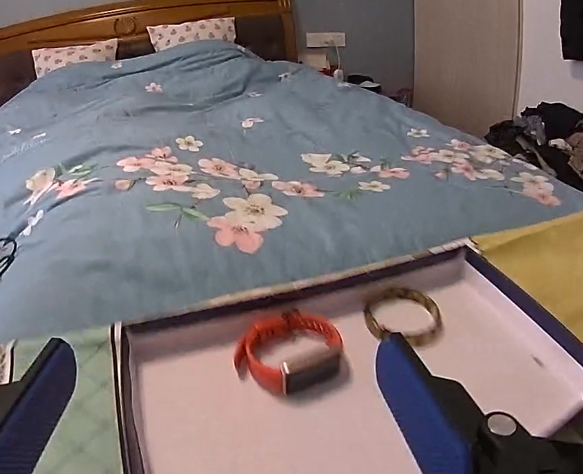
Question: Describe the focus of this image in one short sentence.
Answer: The picture is somewhat soft, with the gripper fingers at the bottom edge looking blurry.

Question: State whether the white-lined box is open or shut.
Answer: Open, with no lid on

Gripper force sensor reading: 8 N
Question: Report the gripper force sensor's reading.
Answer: The gripper force sensor reads 8 N.

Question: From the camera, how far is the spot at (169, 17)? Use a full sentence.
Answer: Looking through the camera, the spot at (169, 17) is about 1.868 m away.

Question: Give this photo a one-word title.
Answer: Bedroom

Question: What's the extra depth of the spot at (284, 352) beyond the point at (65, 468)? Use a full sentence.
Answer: The front-to-back separation from the point at (65, 468) back to the spot at (284, 352) is 0.096 m.

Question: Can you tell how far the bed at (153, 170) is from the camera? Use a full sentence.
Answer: The bed at (153, 170) has a depth from the camera of 0.701 m.

